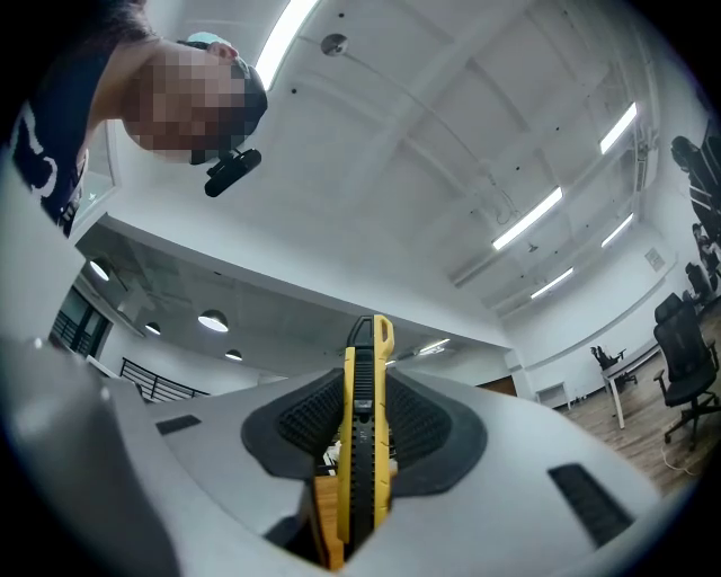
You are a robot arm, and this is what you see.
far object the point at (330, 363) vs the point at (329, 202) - the point at (330, 363)
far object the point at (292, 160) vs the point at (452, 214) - the point at (452, 214)
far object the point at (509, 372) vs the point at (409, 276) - the point at (509, 372)
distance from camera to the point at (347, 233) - 2.46 m
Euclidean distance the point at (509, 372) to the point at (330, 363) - 6.69 m
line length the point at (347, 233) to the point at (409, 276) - 1.20 m
